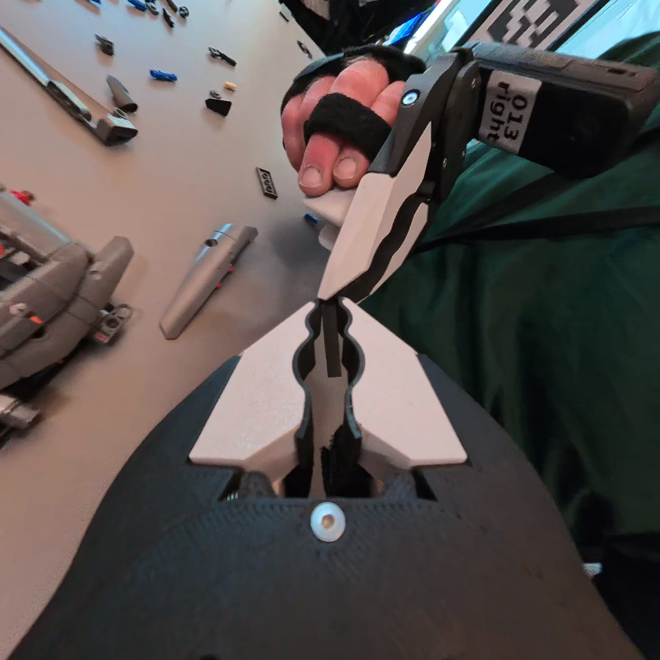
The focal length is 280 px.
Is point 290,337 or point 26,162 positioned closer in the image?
point 290,337

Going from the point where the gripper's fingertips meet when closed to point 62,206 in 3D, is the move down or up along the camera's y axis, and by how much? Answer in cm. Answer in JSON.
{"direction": "up", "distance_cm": 5.3}

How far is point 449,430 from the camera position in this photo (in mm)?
69

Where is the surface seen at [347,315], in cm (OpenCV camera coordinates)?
(0.7, -0.6, 11.8)

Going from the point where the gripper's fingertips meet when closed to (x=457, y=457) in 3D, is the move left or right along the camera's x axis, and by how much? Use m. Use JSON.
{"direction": "right", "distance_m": 0.029}

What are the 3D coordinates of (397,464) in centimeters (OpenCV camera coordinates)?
(1.5, 3.1, 6.4)

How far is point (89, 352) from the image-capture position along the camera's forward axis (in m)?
0.137

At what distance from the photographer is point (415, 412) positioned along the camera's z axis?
0.074 m

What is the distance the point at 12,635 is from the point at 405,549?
0.485 feet

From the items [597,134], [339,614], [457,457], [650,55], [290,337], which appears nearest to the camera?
[339,614]

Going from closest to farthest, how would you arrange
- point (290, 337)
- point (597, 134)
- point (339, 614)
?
point (339, 614) → point (290, 337) → point (597, 134)

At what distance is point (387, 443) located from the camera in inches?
2.61

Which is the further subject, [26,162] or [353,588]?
[26,162]

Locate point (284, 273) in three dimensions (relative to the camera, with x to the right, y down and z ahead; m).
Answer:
(-0.041, -0.051, 0.250)

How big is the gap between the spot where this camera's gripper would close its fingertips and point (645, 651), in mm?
277

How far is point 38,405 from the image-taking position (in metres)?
0.119

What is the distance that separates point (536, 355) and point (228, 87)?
1.277 ft

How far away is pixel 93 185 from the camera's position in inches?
6.65

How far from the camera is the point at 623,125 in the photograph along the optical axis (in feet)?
0.419

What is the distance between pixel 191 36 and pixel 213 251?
275 mm

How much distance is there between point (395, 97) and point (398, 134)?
1.74 inches

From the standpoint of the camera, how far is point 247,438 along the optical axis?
0.221 feet

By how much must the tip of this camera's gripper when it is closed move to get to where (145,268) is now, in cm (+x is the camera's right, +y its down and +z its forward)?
(-11.4, -2.2, 1.9)

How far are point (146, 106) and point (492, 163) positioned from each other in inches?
12.61

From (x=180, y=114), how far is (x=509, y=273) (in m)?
0.306

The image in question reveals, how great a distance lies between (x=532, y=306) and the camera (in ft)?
0.678
